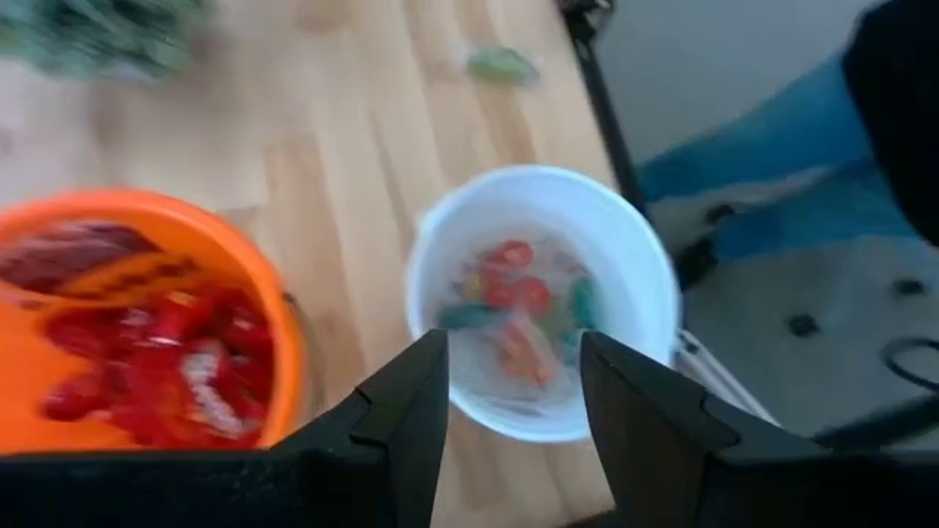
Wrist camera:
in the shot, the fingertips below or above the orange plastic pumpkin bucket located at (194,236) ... below
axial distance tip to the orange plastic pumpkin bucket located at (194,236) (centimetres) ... 12.5
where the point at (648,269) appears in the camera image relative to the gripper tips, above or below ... above
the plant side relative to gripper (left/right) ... left
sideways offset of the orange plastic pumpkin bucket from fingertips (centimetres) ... 14.7 left
